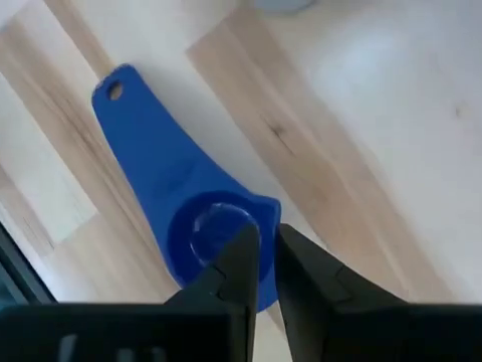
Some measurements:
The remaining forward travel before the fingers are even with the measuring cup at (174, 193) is 41 millimetres.
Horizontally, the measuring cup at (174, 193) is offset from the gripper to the left.
